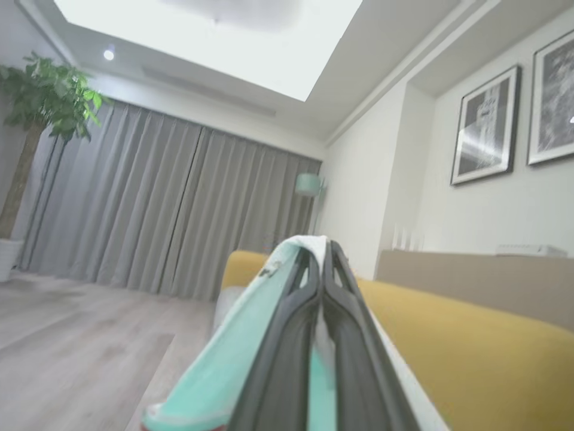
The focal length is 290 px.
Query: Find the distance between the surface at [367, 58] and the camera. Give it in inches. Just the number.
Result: 92.1
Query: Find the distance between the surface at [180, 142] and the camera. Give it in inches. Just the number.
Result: 142.5
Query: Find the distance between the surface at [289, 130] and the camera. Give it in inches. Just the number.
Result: 152.3
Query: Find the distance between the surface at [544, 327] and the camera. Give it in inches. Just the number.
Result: 25.3
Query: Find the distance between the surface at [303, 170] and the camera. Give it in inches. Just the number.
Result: 154.8
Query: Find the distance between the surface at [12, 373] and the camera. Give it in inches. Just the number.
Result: 48.7
